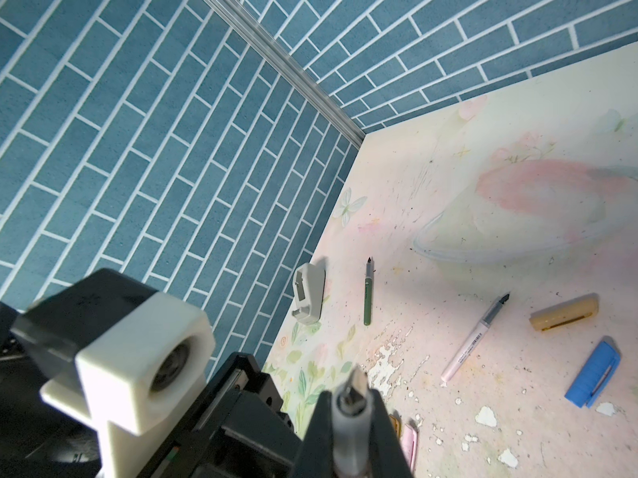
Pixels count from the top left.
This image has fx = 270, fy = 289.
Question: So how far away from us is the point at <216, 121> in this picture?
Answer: 24in.

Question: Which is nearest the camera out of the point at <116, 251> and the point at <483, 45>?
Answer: The point at <483, 45>.

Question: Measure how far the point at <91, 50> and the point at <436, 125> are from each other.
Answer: 25in.

